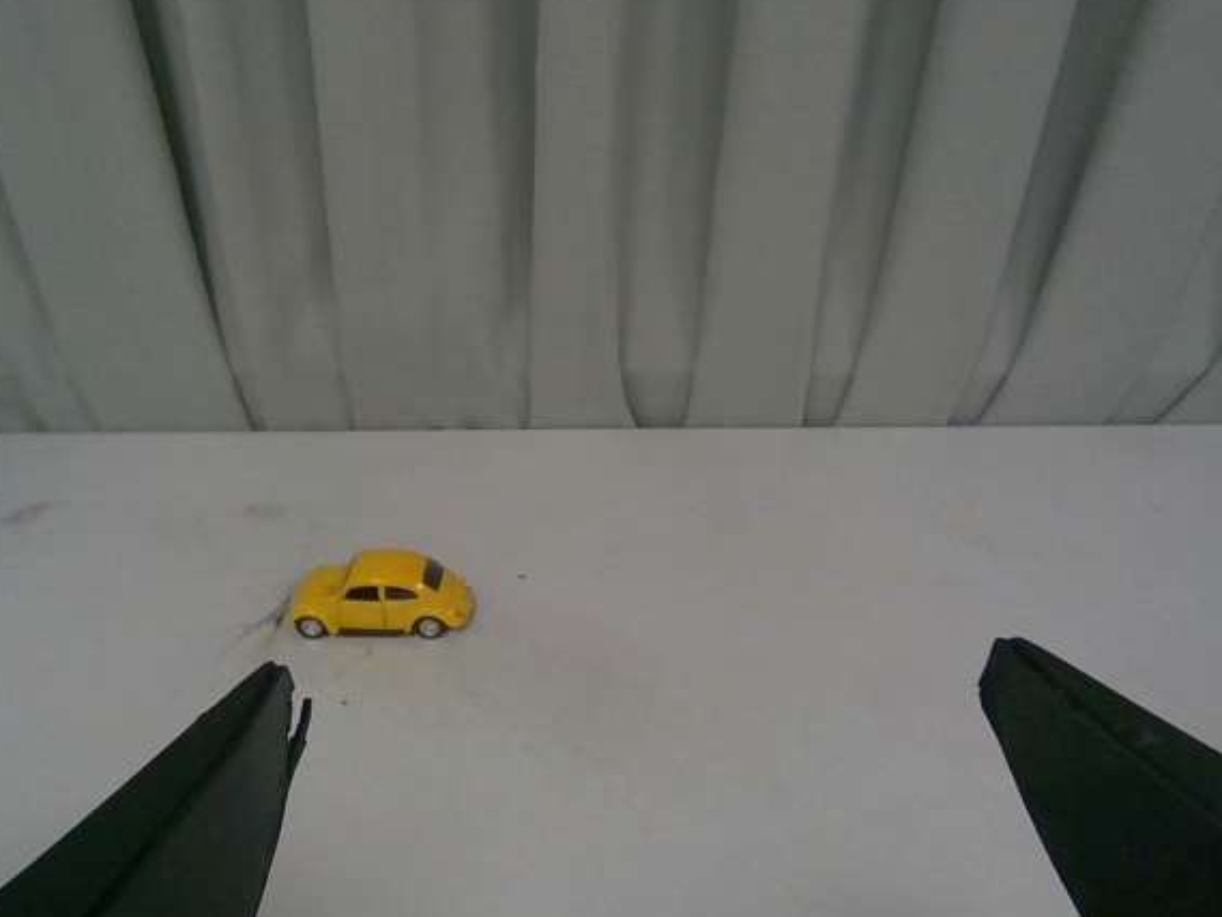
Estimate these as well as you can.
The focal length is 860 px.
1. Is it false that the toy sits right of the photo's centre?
Yes.
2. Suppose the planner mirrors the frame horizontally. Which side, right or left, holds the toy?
Right.
